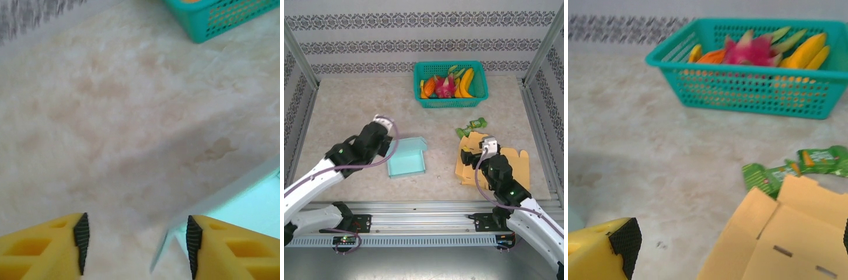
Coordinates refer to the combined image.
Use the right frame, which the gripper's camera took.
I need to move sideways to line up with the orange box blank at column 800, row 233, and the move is 6.2 cm right.
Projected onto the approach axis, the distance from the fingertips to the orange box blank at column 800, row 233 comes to 10.6 cm.
